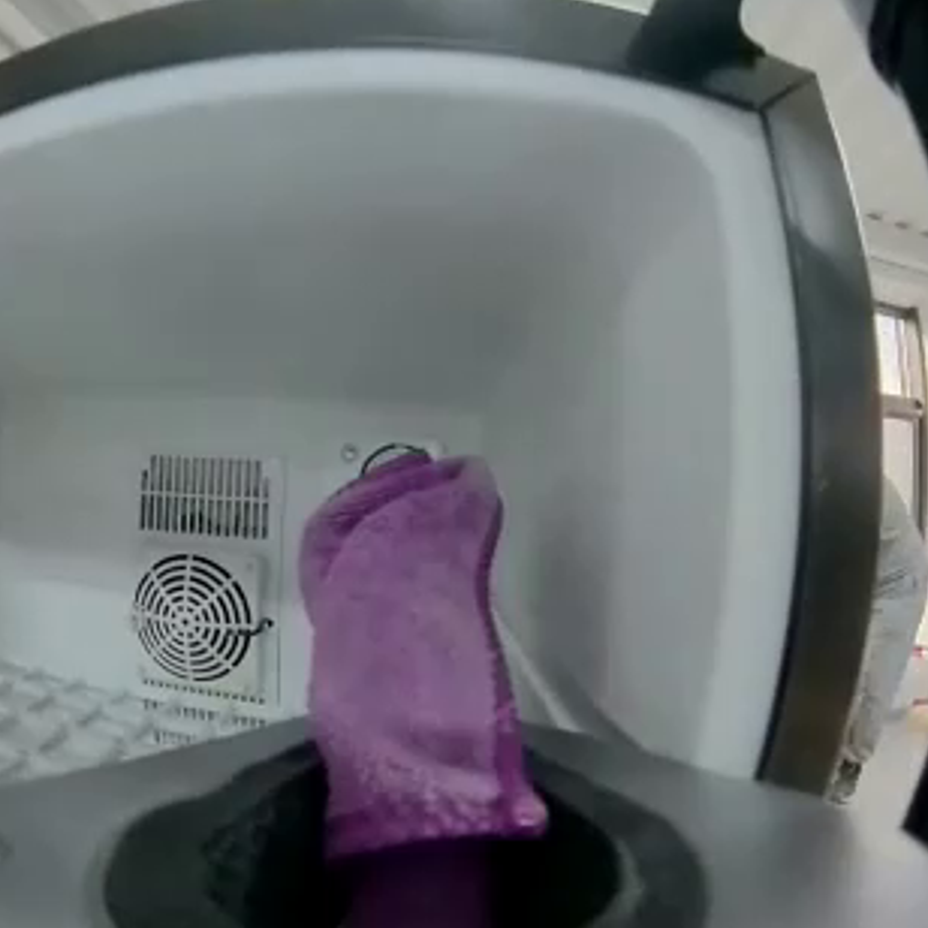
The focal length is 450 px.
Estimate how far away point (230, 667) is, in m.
0.274
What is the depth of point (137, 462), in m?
0.276
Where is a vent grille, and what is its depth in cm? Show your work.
Pixel: (191, 495)
Edges: (203, 538), (207, 460)
Span in the image = sqrt((207 - 203)^2 + (538 - 460)^2) = 78 px
True span: about 5.0 cm
Distance = focal length * true span / span in the image = 450 * 5.0 / 78 = 28.8 cm
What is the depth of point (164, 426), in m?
0.275
